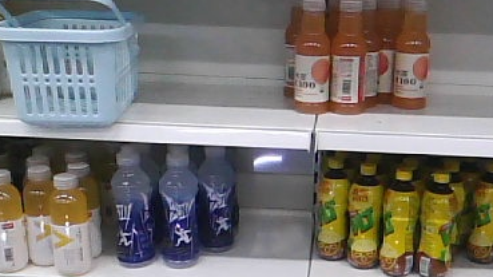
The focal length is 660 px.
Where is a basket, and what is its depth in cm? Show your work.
Location: (72, 60)
Edges: (6, 58), (136, 58)
Apparent span = 136 − 6 = 130 px
Physical span ≈ 20.7 cm
Distance = focal length × physical span ÷ apparent span = 660 × 20.7 ÷ 130 = 105.1 cm
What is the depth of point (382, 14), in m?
1.242
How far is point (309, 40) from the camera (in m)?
1.152
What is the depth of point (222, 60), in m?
1.397
